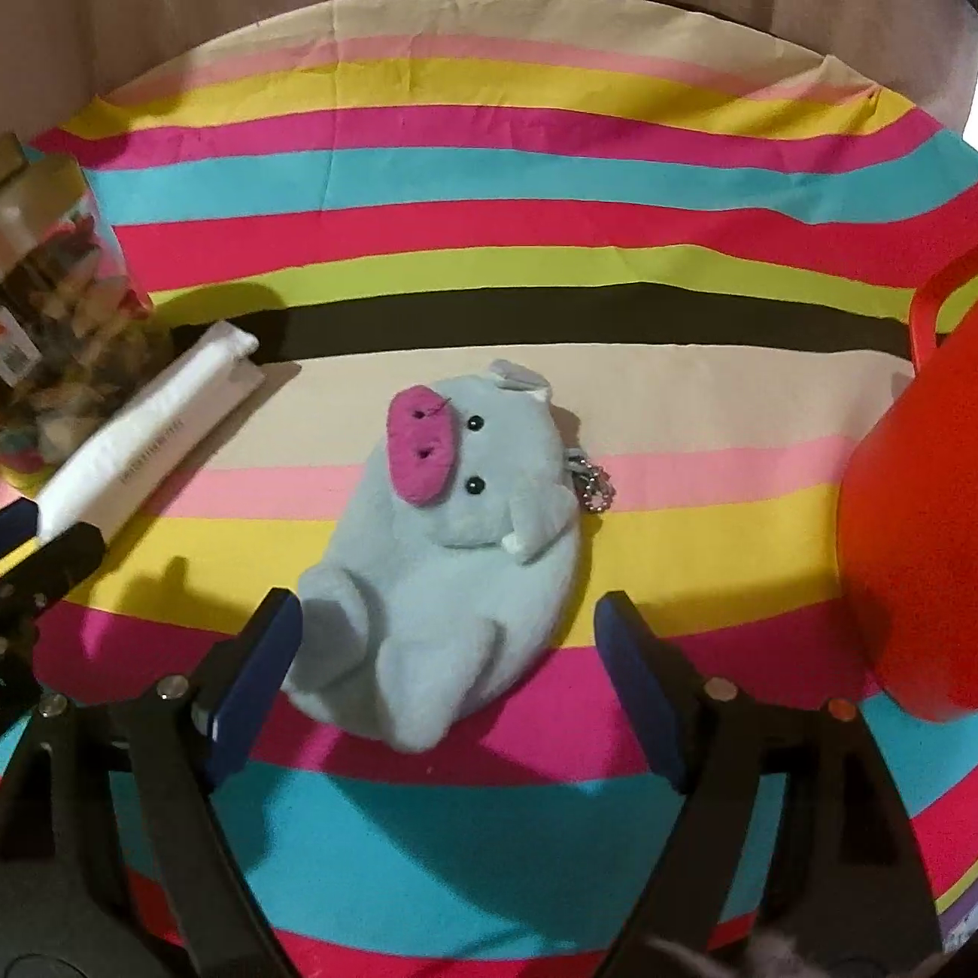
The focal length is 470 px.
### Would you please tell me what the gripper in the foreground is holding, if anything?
It isn't holding anything.

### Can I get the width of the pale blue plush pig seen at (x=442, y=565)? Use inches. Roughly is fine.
3 inches

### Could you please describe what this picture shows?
A pale blue-grey plush pig with a pink snout lies on a colourful striped cloth between open gripper jaws, with a clear container and a white packet to the left and a red object to the right.

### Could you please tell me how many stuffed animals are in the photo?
One stuffed animal.

